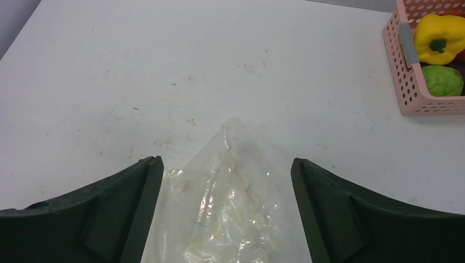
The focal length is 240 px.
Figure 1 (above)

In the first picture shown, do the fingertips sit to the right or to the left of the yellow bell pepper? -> Left.
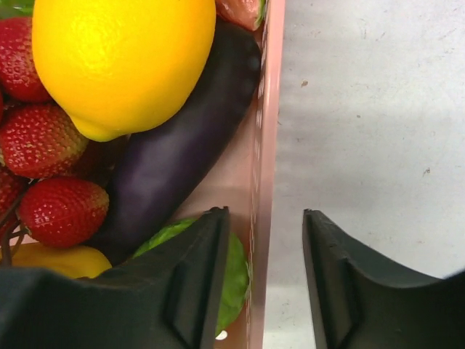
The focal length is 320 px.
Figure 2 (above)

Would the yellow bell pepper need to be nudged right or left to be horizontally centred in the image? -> Right.
